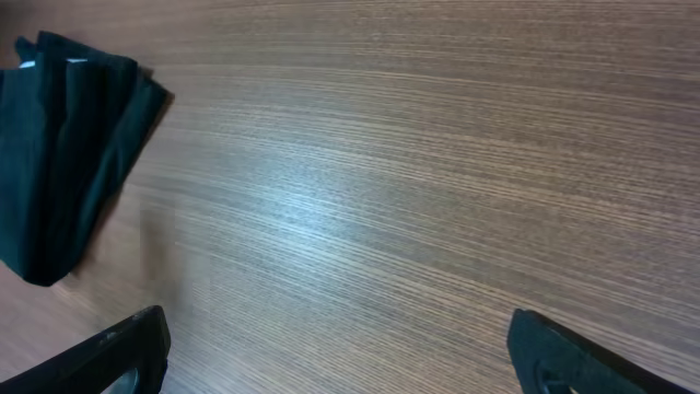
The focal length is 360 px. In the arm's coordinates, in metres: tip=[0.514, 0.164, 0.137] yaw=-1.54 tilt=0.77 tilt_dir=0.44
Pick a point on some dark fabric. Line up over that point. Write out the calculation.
Dark fabric: at (79, 107)
Spot straight below the gripper: (431, 306)
Gap right in the image ~ -0.360 m
Gap up in the image ~ 0.200 m
Image right, in the arm's axes = (cos(yaw), sin(yaw)) = (cos(-1.54), sin(-1.54)) = (0.031, -1.000)
Image up, in the arm's axes = (-sin(yaw), cos(yaw)) = (1.000, 0.031)
Move = gap right * image right + gap up * image up = -0.360 * (0.031, -1.000) + 0.200 * (1.000, 0.031) = (0.189, 0.366) m
New position = tip + move = (0.514, 0.164) + (0.189, 0.366) = (0.703, 0.530) m
Length of the move = sqrt(0.189**2 + 0.366**2) = 0.412 m
Already lined up (within 0.02 m)? 0.412 >= 0.02, so no
